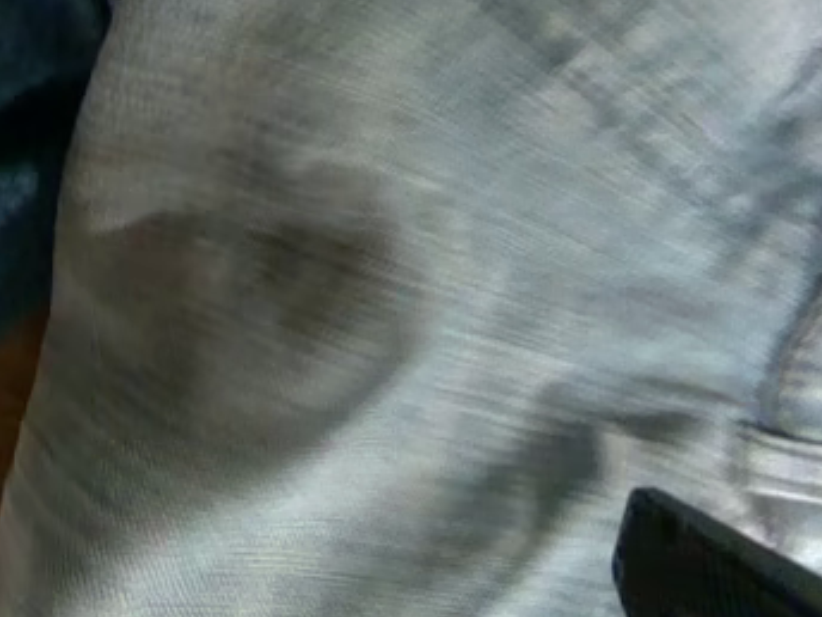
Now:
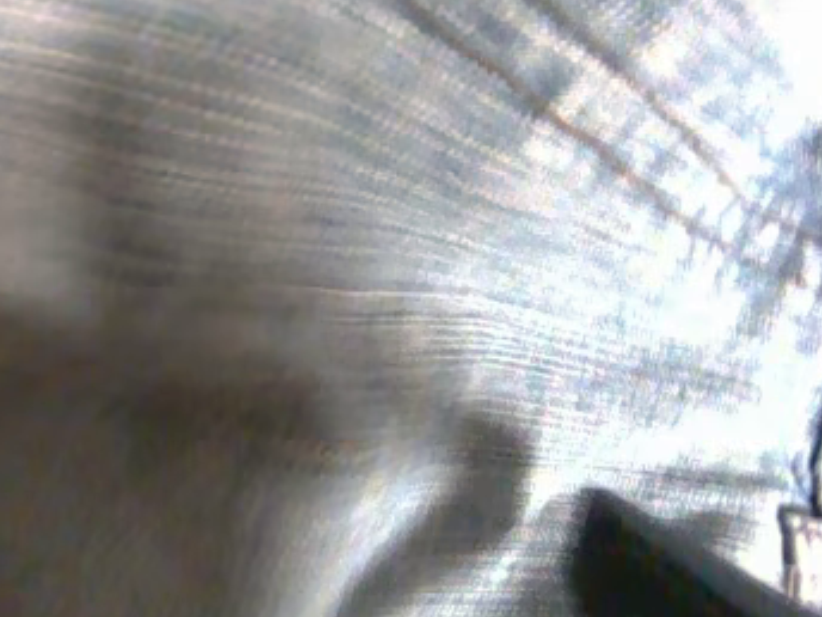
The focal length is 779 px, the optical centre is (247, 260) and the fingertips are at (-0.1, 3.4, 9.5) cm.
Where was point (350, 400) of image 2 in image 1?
[411, 253]
